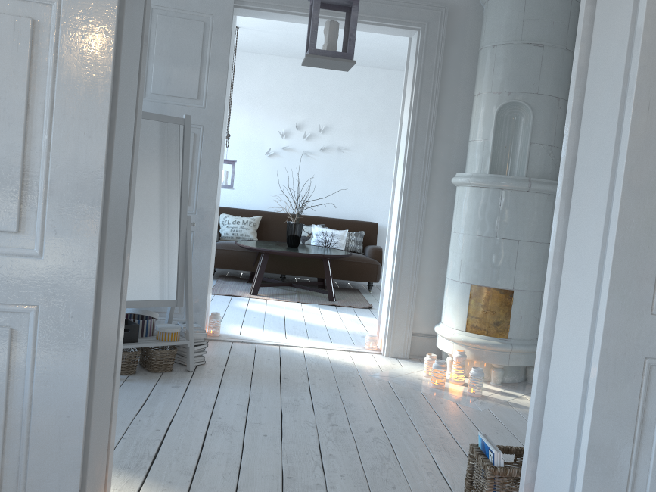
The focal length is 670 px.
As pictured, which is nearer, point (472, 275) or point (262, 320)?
point (472, 275)

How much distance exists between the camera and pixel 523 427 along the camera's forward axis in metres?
3.53

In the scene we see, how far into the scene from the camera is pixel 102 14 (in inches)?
61.5

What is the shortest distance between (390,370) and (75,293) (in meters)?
3.08

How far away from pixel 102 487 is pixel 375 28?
3.72 metres

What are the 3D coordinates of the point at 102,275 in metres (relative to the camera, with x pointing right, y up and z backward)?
(-0.57, -0.07, -1.69)

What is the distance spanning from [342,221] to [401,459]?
5765mm

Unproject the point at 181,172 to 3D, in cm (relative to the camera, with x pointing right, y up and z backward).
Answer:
(-87, 44, -398)

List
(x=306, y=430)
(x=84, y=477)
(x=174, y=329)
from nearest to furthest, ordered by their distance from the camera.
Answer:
(x=84, y=477) < (x=306, y=430) < (x=174, y=329)

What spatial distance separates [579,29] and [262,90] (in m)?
6.85

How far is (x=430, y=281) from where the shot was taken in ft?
15.9

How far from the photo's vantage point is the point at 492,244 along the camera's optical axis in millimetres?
4265

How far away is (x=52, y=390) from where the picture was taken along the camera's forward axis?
1616mm

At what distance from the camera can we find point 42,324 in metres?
1.60

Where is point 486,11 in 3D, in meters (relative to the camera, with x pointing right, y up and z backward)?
(1.05, 1.56, -4.45)

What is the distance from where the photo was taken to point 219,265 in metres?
7.72

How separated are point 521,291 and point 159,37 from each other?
9.44 ft

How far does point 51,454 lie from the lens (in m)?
1.63

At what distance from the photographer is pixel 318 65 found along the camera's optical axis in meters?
3.17

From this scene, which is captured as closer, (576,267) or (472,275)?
(576,267)

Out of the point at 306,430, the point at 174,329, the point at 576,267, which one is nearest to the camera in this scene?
the point at 576,267

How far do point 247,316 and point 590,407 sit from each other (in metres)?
4.28

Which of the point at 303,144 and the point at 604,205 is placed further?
the point at 303,144
